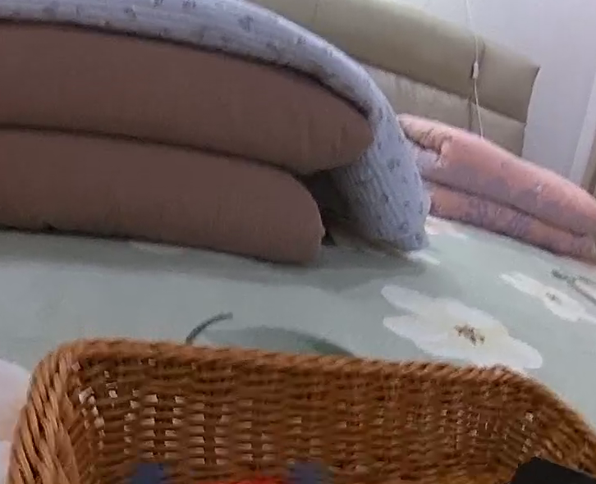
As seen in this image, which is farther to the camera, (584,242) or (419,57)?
(419,57)

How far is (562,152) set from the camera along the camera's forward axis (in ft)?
6.982

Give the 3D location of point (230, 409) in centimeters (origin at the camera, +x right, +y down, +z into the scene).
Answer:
(-3.0, 7.6, 22.0)

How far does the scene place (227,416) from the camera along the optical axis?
0.221 m

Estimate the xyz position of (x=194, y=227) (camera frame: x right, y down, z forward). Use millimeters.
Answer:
(-107, -16, 526)

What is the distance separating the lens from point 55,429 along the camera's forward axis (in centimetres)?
14.5

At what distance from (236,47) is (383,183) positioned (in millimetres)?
250

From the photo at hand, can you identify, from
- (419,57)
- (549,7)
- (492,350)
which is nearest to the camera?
(492,350)

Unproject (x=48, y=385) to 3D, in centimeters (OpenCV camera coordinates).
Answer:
(-9.2, 5.1, 16.6)

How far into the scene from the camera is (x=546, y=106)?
2040 millimetres

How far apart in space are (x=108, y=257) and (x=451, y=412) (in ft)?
1.127

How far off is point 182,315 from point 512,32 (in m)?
2.069

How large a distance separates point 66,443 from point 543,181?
137.0 cm

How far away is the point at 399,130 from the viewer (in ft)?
2.068

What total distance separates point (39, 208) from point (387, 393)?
389mm

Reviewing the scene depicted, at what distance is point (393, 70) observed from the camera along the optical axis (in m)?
1.688

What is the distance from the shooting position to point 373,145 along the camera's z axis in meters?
0.612

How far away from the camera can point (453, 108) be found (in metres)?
1.777

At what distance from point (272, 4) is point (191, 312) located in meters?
1.385

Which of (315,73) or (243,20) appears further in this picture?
(315,73)

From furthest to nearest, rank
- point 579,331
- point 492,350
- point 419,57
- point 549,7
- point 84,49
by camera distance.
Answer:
point 549,7, point 419,57, point 579,331, point 492,350, point 84,49

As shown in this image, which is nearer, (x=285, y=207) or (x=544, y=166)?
(x=285, y=207)

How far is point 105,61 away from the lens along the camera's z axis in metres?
0.462
